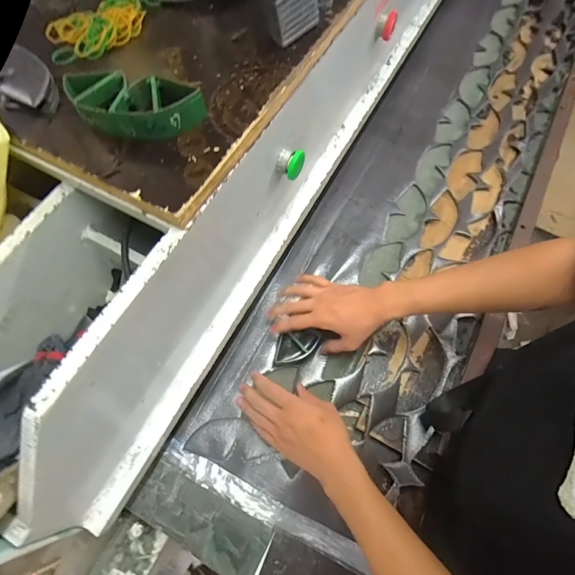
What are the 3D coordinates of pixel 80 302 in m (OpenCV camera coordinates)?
(-0.271, 0.020, 0.461)

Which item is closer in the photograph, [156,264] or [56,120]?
[156,264]

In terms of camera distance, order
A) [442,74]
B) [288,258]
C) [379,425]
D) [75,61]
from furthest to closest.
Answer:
1. [442,74]
2. [288,258]
3. [379,425]
4. [75,61]

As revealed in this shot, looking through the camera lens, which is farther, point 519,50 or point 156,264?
point 519,50

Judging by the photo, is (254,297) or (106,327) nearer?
(106,327)

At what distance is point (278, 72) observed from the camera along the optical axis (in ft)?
1.25

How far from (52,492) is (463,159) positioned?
855 millimetres

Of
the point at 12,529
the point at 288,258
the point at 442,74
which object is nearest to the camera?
the point at 12,529

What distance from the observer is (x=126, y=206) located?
338mm

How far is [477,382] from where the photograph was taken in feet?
1.51

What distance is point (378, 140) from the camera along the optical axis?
2.364 ft

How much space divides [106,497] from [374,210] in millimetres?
598

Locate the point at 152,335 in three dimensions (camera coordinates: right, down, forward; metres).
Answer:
(-0.209, 0.074, 0.546)

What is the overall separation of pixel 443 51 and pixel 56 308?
976 millimetres

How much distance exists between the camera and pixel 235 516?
0.47 metres

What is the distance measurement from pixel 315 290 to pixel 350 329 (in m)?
0.08

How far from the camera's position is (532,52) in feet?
2.77

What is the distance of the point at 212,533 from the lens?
18.44 inches

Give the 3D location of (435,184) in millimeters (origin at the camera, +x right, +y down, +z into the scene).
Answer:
(291, -202, 689)

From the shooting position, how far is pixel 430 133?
0.74m

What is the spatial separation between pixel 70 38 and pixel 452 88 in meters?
0.76

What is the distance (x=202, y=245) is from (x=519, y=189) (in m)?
0.61

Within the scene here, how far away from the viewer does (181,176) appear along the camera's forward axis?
0.33 metres
